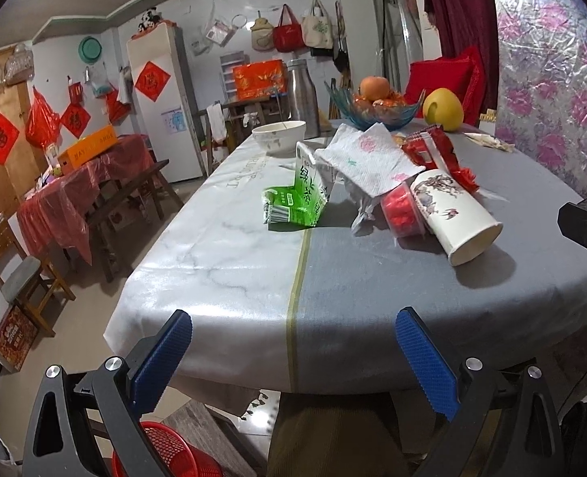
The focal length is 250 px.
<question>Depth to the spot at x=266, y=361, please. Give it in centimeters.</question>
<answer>Roughly 18 cm.</answer>
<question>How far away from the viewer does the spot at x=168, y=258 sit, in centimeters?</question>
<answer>Roughly 25 cm from the viewpoint.</answer>
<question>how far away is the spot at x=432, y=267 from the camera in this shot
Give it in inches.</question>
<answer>It's about 7 in away.</answer>
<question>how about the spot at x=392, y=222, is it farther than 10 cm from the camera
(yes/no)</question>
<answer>Yes</answer>
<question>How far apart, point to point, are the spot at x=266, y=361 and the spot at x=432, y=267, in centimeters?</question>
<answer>My estimate is 16 cm.</answer>
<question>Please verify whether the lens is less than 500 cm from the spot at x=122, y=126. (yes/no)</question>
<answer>Yes</answer>
